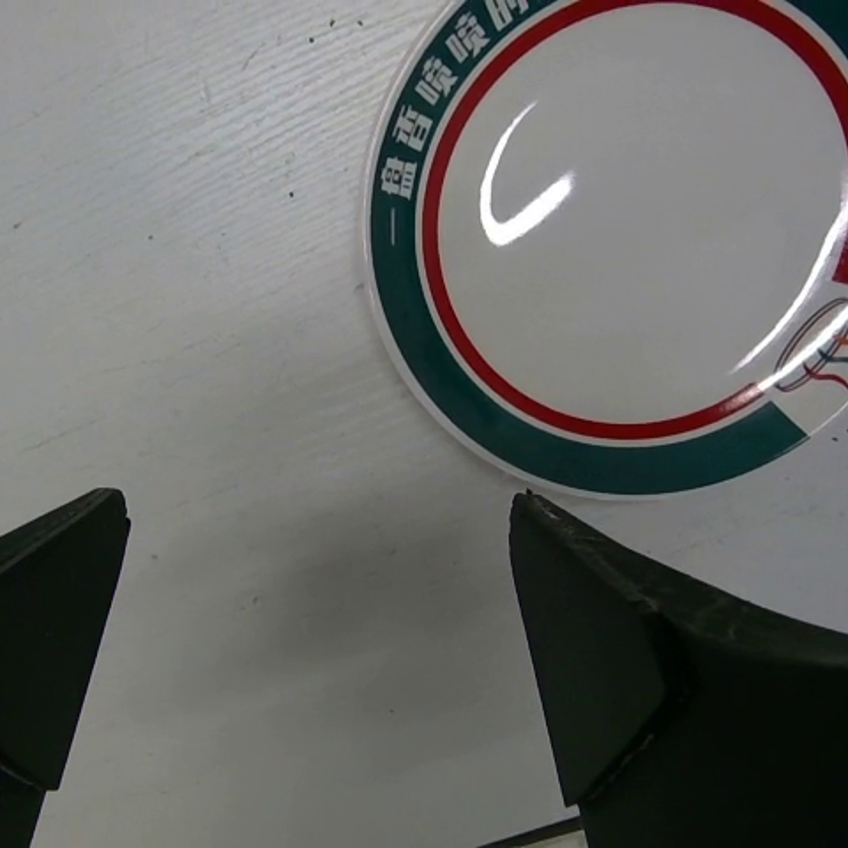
[request] Estimate how much forward motion is left before the fingertips come level with the plate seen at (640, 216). Use a full sentence.
[reply] Counting only the direction the gripper points, the plate is ahead of the jaw tips by 11.7 cm.
[request] In the left-right direction, how far is the plate from the fingers? Use a full sentence.
[reply] Taken left-right from the claw, the plate is located 10.4 cm right.
